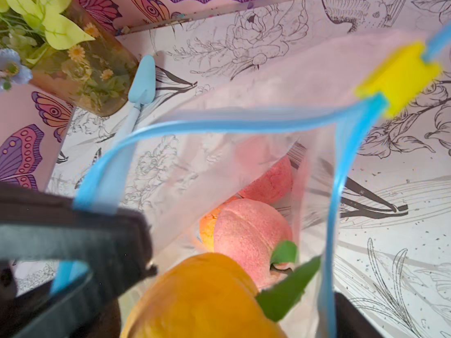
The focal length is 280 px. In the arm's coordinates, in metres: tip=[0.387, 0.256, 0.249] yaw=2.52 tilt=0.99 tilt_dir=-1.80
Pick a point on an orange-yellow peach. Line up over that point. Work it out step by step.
Orange-yellow peach: pixel (211, 334)
Going straight down, the gripper lands at: (224, 311)
Gap right in the picture ≈ 0.007 m (as if seen from straight overhead; perspective puts the point's pixel left of the landing spot)
Gap up in the picture ≈ -0.004 m
Picture right, in the arm's axes = (cos(yaw), sin(yaw)) = (cos(2.52), sin(2.52)) = (-0.813, 0.582)
Picture up, in the arm's axes = (-sin(yaw), cos(yaw)) = (-0.582, -0.813)
Move = gap right * picture right + gap up * picture up = 0.007 * (-0.813, 0.582) + (-0.004) * (-0.582, -0.813) = (-0.003, 0.007) m
Target = tip + move = (0.387, 0.256) + (-0.003, 0.007) = (0.384, 0.263) m
Distance to move = sqrt((-0.003)^2 + 0.007^2) = 0.008 m
Lined up before the move (within 0.02 m)? 0.008 < 0.02, so yes
